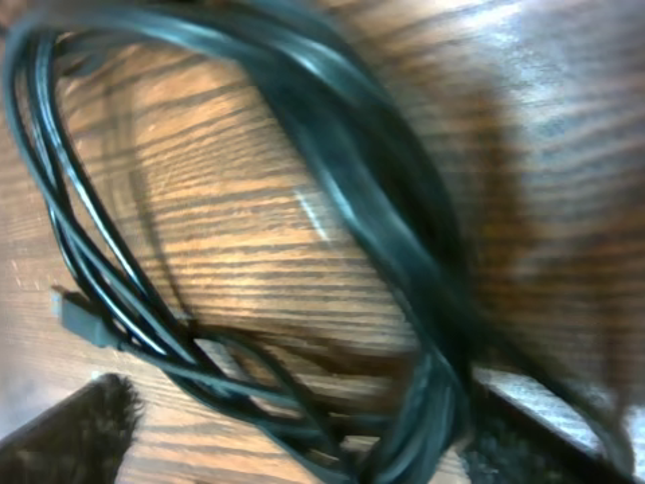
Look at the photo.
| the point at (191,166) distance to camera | 13.0 centimeters |
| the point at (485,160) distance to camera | 8.9 centimeters |
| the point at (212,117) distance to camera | 11.9 centimeters |
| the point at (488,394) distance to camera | 8.7 centimeters |
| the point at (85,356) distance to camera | 21.8 centimeters |
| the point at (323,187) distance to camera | 11.0 centimeters |
